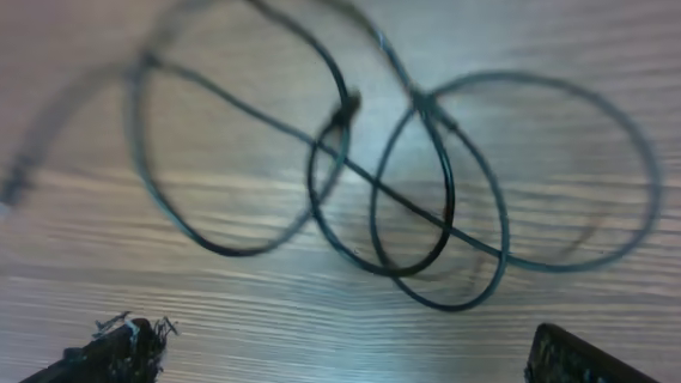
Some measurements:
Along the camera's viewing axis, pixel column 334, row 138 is 25.4 cm out.
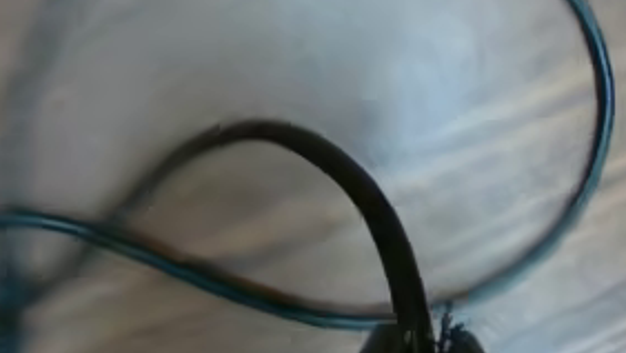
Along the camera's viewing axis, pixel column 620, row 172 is 22.7 cm out.
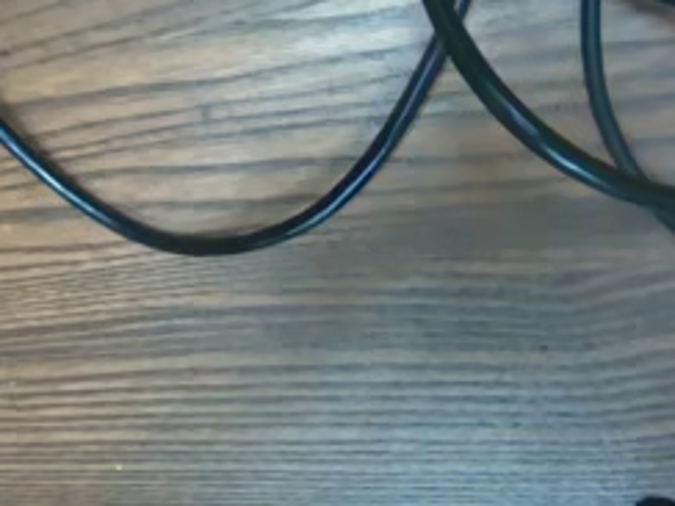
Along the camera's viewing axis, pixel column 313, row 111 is 22.6 cm out.
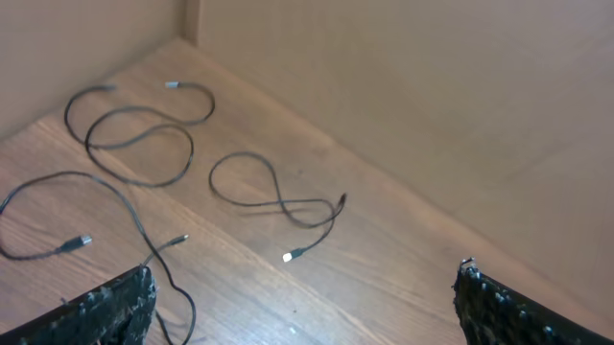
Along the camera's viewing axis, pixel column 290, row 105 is 82.6 cm out.
